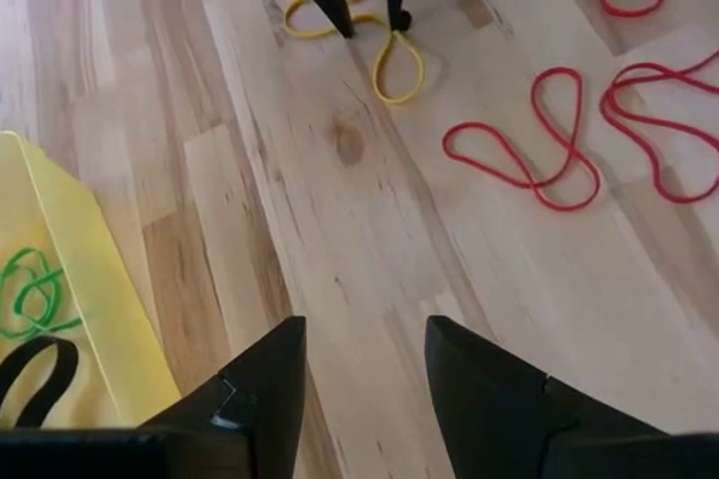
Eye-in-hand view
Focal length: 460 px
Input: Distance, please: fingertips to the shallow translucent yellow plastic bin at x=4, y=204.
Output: approximately 329 millimeters
